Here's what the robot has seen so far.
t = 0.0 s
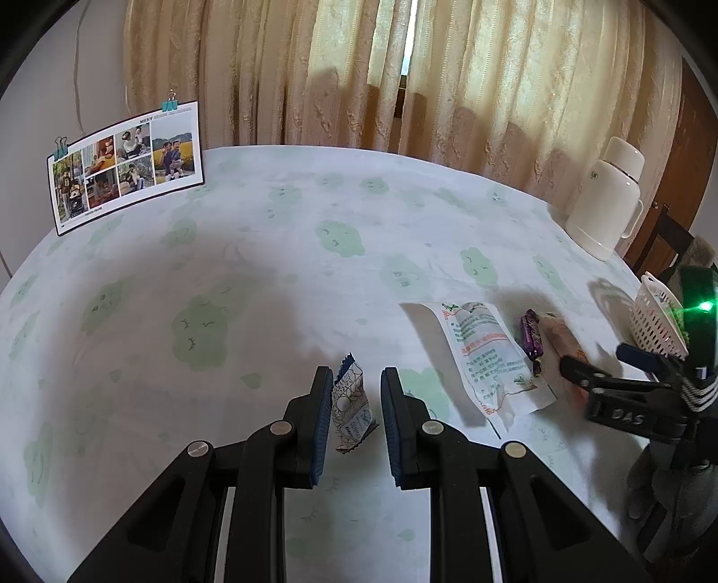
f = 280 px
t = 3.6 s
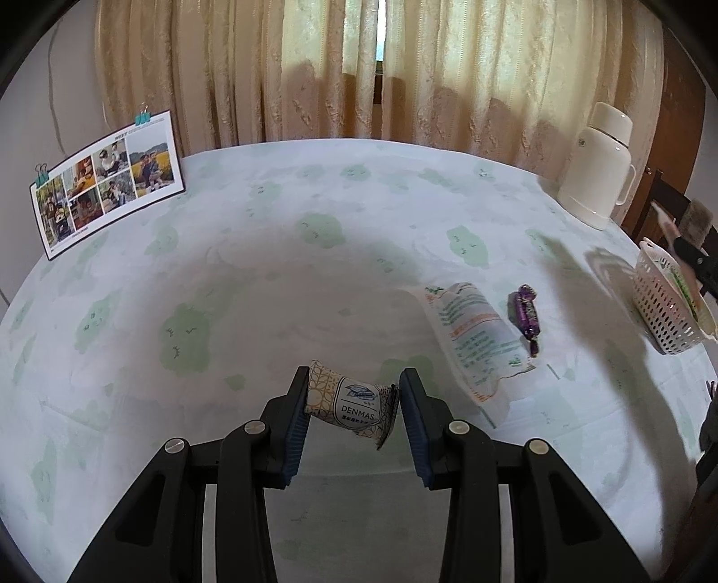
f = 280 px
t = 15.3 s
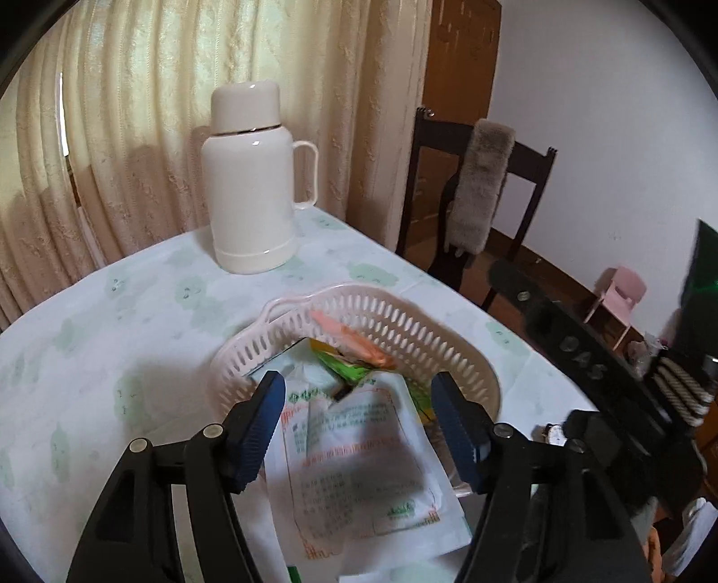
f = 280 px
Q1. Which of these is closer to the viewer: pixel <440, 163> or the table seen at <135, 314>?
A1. The table seen at <135, 314> is closest.

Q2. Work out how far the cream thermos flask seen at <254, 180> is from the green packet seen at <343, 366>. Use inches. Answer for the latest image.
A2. Approximately 9.4 inches.

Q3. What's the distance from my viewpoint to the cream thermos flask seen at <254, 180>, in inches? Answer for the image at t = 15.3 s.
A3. That's 11.0 inches.

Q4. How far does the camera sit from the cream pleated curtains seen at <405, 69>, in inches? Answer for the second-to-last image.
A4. 24.0 inches from the camera.

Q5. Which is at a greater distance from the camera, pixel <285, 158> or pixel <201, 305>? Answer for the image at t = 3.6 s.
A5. I think pixel <285, 158>.

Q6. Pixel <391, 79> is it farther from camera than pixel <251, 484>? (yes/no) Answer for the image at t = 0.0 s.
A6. Yes

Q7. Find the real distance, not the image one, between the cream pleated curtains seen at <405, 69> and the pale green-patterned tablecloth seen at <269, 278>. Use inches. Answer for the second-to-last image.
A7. roughly 32.8 inches

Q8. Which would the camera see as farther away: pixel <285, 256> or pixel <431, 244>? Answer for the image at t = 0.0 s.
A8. Looks like pixel <431, 244>.

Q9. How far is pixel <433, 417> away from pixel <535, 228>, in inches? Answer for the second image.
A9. About 14.0 inches.

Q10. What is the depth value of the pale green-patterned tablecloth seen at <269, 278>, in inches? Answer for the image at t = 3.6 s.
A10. Looks like 8.6 inches.

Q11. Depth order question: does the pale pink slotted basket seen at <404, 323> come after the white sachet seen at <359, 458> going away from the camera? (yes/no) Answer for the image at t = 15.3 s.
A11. Yes

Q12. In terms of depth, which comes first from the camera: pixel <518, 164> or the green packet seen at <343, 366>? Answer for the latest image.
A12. The green packet seen at <343, 366> is closest.

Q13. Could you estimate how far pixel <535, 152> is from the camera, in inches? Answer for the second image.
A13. 31.7 inches.

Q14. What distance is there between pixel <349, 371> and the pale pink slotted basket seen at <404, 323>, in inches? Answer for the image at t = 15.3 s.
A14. Close to 3.1 inches.

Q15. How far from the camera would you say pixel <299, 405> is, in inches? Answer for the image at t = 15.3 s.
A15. Its depth is about 5.8 inches.

